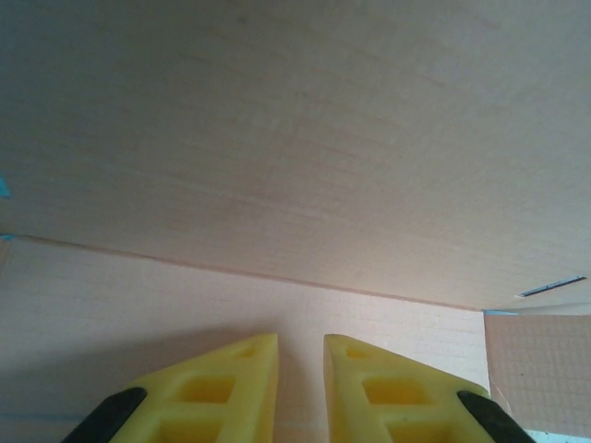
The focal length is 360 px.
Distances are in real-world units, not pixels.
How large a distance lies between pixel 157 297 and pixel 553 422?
0.445 feet

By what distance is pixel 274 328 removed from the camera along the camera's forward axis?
10.5cm

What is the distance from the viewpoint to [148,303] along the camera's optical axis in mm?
94

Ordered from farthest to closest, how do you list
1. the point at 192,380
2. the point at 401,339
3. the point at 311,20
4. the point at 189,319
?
the point at 401,339
the point at 189,319
the point at 192,380
the point at 311,20

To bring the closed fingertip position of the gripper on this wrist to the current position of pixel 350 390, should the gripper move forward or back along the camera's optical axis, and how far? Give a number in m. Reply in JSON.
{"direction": "back", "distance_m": 0.030}

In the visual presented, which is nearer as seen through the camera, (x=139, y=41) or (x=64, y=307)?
(x=139, y=41)

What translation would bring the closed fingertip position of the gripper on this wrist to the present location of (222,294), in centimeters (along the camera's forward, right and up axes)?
(0.9, -2.2, 1.3)

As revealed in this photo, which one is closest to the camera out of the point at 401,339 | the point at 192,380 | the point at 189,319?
the point at 192,380

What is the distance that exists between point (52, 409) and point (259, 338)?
0.159ft

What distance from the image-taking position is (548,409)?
12.2 centimetres

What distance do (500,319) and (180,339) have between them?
4.53 inches

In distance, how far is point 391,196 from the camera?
0.212 feet

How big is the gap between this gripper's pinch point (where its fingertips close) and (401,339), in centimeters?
4.2

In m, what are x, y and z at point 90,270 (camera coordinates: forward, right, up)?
(0.091, -0.053, -0.013)

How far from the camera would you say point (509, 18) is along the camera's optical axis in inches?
1.34

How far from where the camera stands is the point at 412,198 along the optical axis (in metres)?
0.065

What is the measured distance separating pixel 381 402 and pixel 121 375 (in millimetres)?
62

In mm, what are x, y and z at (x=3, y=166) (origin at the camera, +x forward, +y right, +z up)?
(61, -50, 9)

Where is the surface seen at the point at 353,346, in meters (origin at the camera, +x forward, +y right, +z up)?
(0.079, 0.013, -0.028)

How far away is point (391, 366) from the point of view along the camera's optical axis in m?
0.071

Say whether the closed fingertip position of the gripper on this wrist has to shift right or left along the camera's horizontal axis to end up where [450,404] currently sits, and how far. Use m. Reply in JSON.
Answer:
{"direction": "right", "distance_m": 0.024}

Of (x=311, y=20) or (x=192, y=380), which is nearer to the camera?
(x=311, y=20)

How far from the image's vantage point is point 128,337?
0.090 meters

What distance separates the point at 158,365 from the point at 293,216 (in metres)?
0.053

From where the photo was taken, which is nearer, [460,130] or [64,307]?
[460,130]

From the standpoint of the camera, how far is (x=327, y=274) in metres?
0.104

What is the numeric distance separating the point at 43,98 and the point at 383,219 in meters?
0.059
